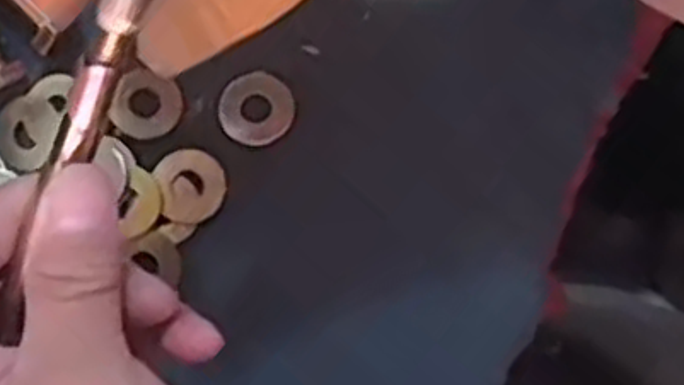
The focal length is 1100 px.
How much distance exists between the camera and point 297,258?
359mm

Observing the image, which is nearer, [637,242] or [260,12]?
[260,12]

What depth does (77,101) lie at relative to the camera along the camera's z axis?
0.874 ft

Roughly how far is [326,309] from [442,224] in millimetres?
47

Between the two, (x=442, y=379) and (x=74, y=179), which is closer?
(x=74, y=179)

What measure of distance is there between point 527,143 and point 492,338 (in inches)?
2.52

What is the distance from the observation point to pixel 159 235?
35.2 centimetres

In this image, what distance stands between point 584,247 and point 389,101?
20.72 inches

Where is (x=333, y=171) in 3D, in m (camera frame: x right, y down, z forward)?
(-0.003, -0.007, 0.361)

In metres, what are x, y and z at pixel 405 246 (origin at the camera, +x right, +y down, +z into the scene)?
(0.020, 0.017, 0.361)

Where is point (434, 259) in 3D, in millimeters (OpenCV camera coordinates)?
(29, 22, 362)

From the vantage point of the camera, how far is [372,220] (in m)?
0.36

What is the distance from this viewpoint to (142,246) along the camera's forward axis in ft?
1.15

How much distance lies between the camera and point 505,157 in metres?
0.36

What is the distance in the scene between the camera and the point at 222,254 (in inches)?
14.01

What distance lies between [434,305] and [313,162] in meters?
0.06

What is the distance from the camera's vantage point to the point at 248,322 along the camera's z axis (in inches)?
13.96

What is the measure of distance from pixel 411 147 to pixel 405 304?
0.05 metres

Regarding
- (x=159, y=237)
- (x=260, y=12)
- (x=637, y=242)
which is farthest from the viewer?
(x=637, y=242)

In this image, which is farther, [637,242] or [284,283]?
[637,242]

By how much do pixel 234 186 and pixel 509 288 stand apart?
0.10 m

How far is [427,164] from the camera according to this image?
35.9 centimetres

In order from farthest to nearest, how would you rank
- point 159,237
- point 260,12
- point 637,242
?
point 637,242 → point 159,237 → point 260,12
